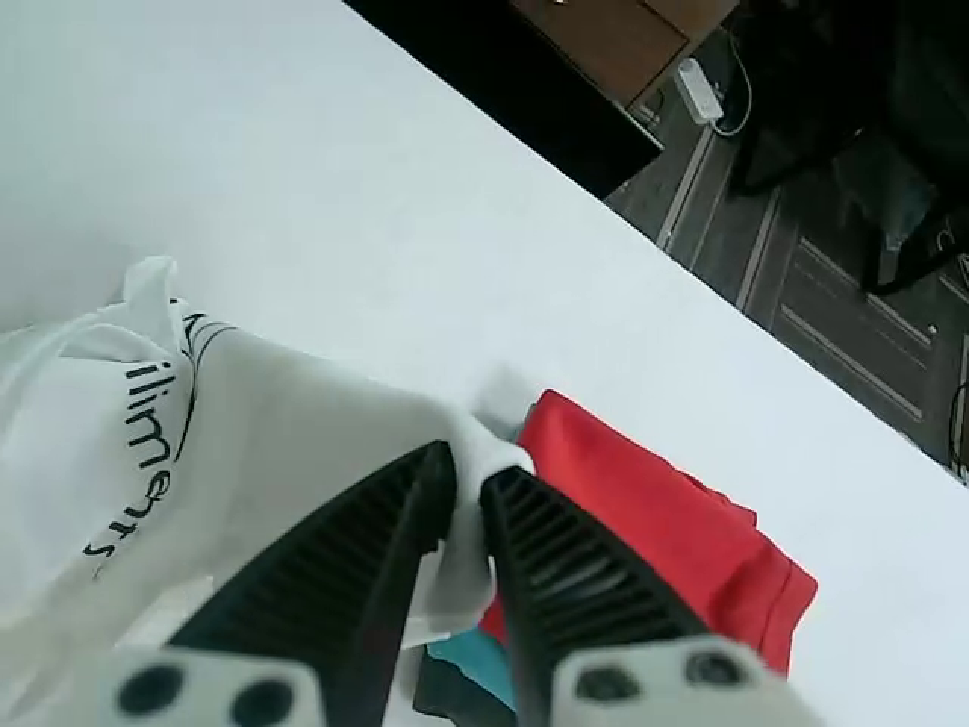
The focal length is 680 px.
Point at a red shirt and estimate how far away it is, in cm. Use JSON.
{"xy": [653, 514], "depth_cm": 35.3}
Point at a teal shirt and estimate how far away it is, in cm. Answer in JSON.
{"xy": [462, 653], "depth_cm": 30.3}
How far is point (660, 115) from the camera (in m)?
1.78
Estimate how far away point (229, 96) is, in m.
0.39
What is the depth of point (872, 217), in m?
2.02
